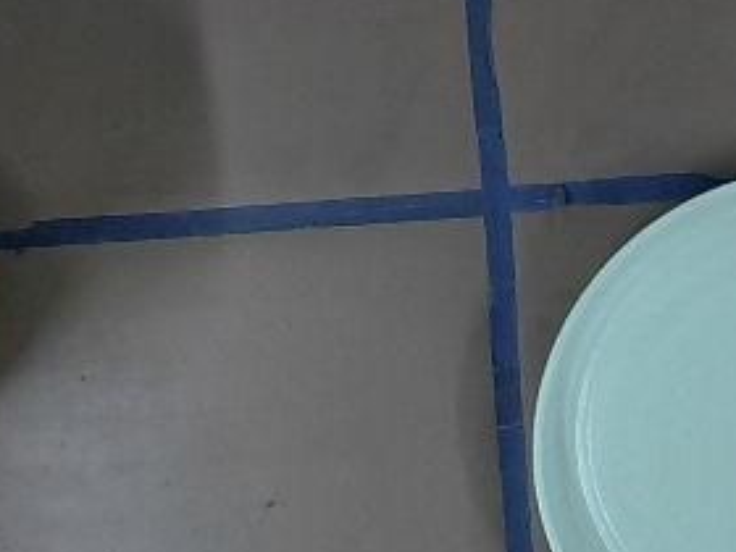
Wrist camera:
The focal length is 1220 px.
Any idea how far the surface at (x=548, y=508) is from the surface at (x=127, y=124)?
I'd say 21.2 cm.
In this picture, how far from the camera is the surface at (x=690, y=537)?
About 45.7 cm.
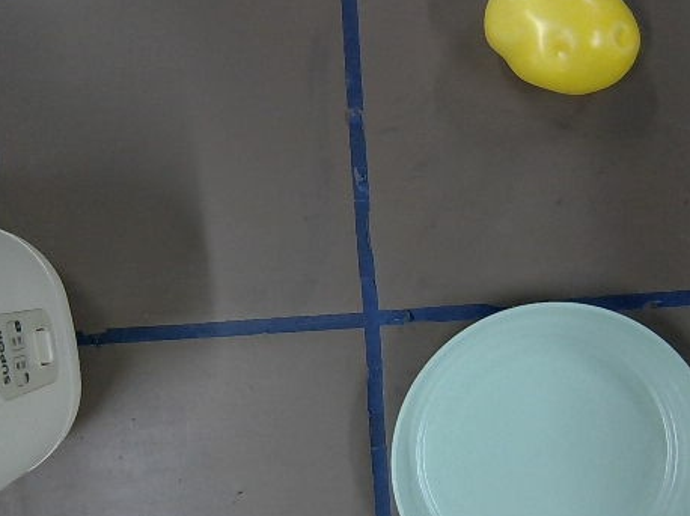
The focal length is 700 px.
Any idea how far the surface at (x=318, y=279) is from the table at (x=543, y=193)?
I'd say 15.5 cm.
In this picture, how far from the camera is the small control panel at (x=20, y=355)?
About 35.8 cm.
